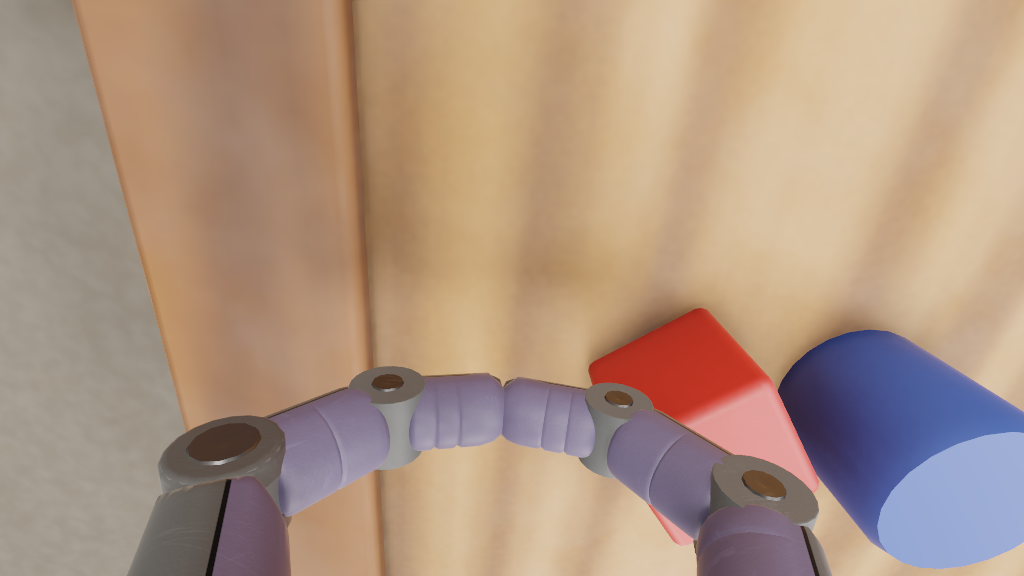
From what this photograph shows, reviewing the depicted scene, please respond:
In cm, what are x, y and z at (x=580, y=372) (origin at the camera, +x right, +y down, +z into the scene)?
(2.7, 3.3, 18.3)

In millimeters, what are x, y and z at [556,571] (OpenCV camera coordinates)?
(22, 140, 229)

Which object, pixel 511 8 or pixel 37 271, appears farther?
pixel 37 271

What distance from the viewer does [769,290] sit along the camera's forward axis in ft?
0.558

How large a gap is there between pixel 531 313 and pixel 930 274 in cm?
14.6

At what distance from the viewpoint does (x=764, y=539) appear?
0.071 m

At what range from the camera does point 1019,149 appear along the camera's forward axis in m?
0.152

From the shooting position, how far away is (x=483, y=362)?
0.590ft

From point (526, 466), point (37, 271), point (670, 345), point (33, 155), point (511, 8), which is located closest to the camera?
point (511, 8)

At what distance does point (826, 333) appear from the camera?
0.178 m

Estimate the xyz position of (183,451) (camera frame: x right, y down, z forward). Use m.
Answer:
(-0.056, 0.028, 0.079)

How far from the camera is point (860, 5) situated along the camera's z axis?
0.134 meters

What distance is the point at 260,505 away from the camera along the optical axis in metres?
0.072

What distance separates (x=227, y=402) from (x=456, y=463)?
92mm

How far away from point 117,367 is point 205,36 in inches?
53.45

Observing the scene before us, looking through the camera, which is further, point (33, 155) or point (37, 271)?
point (37, 271)

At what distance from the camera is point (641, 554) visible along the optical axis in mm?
225

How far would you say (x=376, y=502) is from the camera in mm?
193

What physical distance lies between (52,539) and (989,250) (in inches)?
81.08

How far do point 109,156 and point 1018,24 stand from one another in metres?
1.256

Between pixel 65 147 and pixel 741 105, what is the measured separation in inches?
49.33

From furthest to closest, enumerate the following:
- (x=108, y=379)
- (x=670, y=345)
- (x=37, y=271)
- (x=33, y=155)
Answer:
(x=108, y=379) > (x=37, y=271) > (x=33, y=155) > (x=670, y=345)

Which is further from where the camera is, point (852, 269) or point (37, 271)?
point (37, 271)
